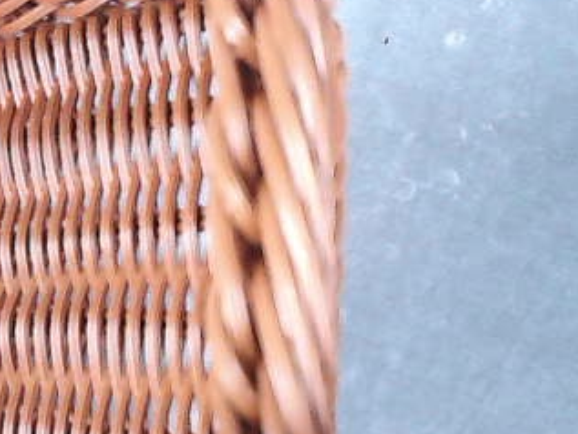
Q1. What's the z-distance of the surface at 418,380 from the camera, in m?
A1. It's roughly 0.423 m from the lens.

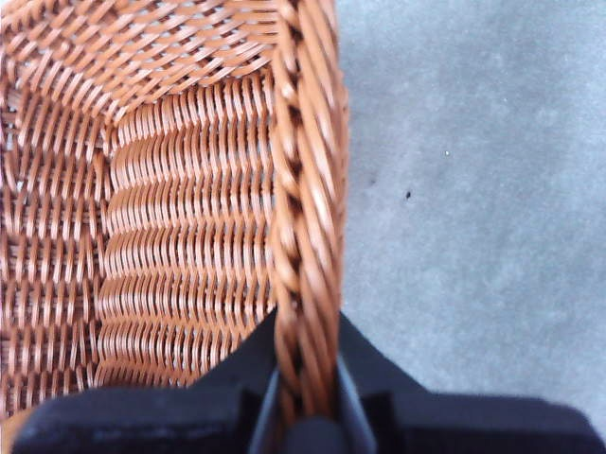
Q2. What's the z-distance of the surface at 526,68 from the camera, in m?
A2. It's roughly 0.245 m from the lens.

